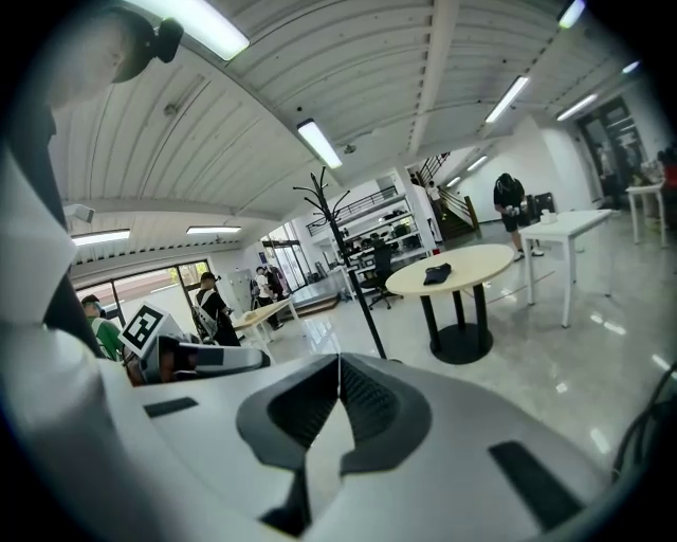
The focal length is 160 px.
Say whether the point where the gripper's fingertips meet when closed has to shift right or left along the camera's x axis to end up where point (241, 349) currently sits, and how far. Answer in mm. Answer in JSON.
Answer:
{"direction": "left", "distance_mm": 93}

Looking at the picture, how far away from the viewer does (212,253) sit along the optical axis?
3831 millimetres

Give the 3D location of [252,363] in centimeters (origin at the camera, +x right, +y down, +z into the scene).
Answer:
(-8.9, 9.2, 13.8)

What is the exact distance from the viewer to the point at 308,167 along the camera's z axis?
2.64 metres

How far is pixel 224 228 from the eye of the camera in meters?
2.70

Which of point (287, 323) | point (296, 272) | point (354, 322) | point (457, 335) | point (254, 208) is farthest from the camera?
point (296, 272)

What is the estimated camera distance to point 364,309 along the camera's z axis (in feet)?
3.87

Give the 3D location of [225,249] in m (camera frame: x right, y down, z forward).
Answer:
(-3.482, -0.715, 4.264)

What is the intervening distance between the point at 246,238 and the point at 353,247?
3439 mm

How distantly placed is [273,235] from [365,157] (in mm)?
3807

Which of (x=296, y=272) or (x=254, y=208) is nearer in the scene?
(x=254, y=208)

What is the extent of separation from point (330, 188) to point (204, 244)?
3.75 m

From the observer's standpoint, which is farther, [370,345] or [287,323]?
[287,323]

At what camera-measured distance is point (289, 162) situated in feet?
7.47

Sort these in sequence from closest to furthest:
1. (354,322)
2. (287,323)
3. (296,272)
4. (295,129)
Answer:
(295,129)
(354,322)
(287,323)
(296,272)

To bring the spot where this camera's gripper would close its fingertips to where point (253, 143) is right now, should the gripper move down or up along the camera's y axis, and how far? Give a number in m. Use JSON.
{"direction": "up", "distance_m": 1.696}

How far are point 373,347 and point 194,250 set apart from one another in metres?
4.74

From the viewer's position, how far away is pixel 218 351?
0.12 metres

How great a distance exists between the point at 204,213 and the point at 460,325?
12.815ft

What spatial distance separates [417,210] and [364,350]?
10.375 feet

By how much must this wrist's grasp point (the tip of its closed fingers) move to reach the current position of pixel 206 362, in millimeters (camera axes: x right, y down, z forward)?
(-120, 33, 8)

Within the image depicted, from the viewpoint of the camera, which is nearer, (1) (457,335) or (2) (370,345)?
(1) (457,335)

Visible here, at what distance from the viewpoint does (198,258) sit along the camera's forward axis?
348.8 cm

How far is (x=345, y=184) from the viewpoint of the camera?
365.3cm

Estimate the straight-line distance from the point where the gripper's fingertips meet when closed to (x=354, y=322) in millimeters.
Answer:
2636

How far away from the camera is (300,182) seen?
3069mm

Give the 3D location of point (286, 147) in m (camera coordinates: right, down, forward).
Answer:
(-0.776, -1.807, 1.904)
